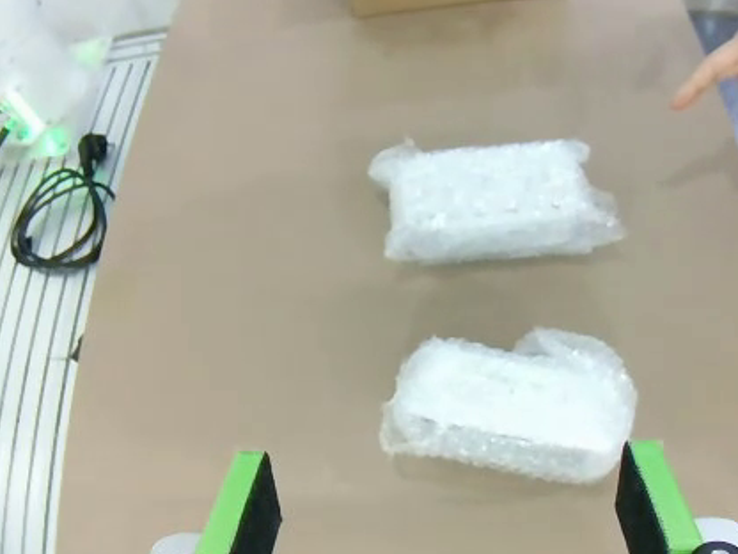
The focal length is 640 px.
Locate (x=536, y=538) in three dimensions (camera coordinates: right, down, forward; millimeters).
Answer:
(111, 178, 403)

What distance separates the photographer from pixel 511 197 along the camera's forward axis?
471mm

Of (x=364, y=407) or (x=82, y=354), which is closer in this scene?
(x=364, y=407)

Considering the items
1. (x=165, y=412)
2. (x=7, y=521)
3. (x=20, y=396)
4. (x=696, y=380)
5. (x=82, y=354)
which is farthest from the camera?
(x=20, y=396)

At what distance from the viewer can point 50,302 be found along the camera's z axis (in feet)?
2.350

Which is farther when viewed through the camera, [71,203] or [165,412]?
[71,203]

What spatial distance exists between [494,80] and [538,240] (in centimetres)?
20.6

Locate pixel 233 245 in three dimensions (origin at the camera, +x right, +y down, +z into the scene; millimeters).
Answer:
(-118, -27, 552)

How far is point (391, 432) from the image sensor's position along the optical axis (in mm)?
399

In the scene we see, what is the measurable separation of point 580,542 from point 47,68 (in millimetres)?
851

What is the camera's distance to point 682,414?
0.425 metres

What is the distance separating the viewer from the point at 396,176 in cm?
49.7

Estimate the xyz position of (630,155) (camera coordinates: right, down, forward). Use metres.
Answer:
(0.232, -0.110, 0.538)

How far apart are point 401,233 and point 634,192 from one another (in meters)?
0.211

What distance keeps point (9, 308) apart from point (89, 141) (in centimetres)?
23.7

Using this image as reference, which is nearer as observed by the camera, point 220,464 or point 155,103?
point 220,464

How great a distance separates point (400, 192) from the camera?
489 millimetres

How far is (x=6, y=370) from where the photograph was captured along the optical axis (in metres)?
0.683

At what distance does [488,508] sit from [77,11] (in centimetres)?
216.2

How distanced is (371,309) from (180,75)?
366 millimetres

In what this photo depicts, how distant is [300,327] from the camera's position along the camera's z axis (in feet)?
1.660

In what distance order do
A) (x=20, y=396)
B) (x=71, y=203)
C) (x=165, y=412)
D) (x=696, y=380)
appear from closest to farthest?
1. (x=696, y=380)
2. (x=165, y=412)
3. (x=20, y=396)
4. (x=71, y=203)

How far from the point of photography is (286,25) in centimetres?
68.4
